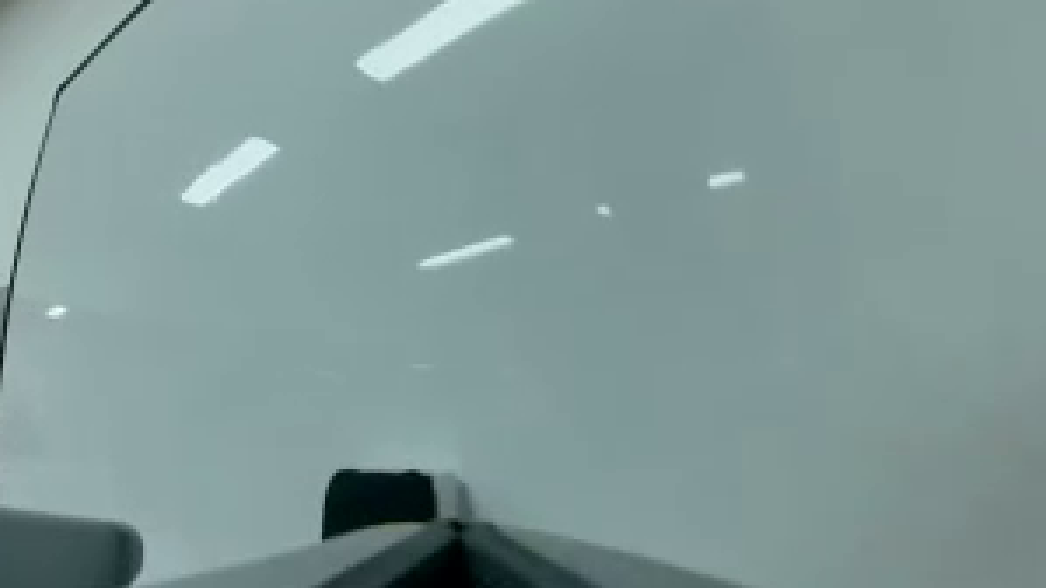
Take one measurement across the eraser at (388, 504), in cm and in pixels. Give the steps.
True size ≈ 6.1 cm
Edge pixels: (323, 504), (467, 504)
Size in the image = 467 - 323 = 144 px
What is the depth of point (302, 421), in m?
0.274
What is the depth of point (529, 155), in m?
0.242
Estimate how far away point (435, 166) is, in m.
0.270
